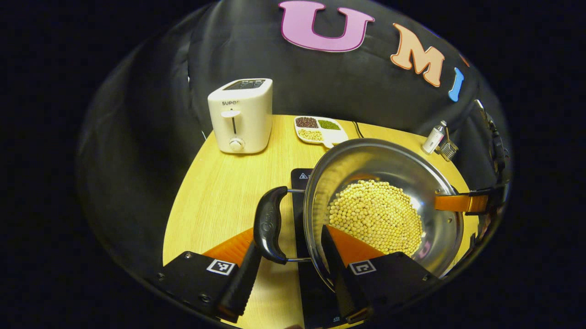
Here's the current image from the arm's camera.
Camera-to-pixel (249, 128) range (m)?
0.27
What's the spatial distance between pixel (367, 177) and pixel (281, 242) (m)?
0.18
Does pixel (281, 242) appear deeper in the image than pixel (389, 163)? (Y/N)
N
